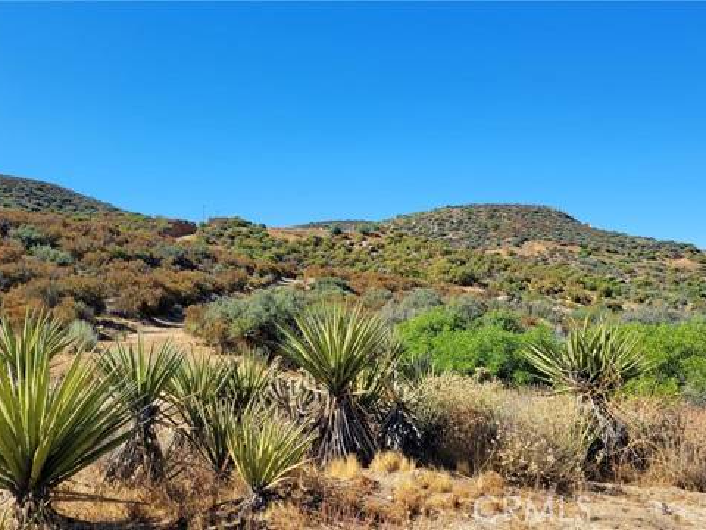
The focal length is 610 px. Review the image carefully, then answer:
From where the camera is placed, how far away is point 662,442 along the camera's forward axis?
7.36 meters

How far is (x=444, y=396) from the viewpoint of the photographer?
24.3 ft

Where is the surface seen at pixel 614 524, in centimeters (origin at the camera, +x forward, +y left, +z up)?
(538, -236, -235)

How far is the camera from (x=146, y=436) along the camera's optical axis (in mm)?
5687

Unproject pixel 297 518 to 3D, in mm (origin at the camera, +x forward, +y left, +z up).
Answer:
(5052, 455, -2106)

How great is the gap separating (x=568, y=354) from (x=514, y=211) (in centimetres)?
6861

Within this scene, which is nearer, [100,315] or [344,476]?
[344,476]

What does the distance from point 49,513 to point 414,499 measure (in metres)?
3.00

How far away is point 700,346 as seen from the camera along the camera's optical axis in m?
12.2

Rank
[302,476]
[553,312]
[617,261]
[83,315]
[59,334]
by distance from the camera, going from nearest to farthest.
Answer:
1. [302,476]
2. [59,334]
3. [83,315]
4. [553,312]
5. [617,261]

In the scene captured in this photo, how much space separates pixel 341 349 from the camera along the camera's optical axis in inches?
257

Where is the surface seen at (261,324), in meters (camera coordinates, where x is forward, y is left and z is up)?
(16.77, 2.51, -1.64)

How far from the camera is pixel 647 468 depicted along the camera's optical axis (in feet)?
23.2

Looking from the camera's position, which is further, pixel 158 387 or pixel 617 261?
pixel 617 261

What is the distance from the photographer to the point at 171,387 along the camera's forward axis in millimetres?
6469

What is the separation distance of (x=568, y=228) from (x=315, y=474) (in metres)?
66.1

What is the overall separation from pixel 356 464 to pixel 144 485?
2.04 m

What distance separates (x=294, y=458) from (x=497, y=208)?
71.9 m

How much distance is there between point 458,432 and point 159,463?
3433mm

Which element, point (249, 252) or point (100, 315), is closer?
point (100, 315)

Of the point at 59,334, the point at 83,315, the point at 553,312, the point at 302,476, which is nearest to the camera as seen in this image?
the point at 302,476

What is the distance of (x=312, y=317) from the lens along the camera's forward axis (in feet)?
23.7

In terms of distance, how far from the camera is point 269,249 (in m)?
40.8
